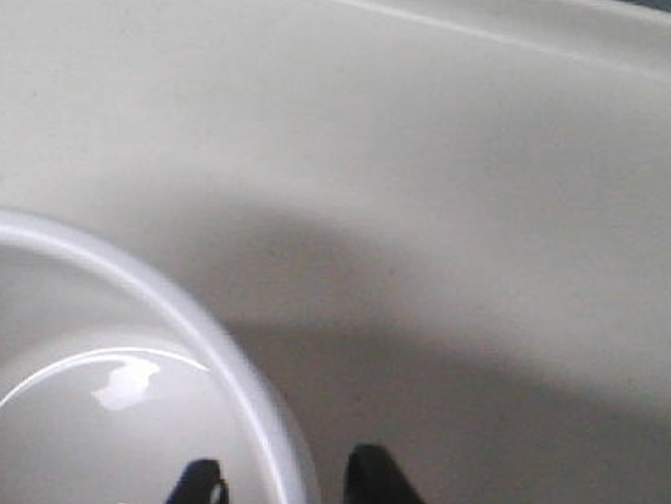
what's the real distance the spot at <384, 238> to the spot at <111, 446>
In m, please. Answer: about 0.074 metres
what's the real distance the spot at <548, 460> to the spot at <536, 229>
In m, please. Answer: about 0.048 metres
what's the real distance the spot at <226, 88> to the spot at <511, 302>
In m, please. Answer: about 0.080 metres
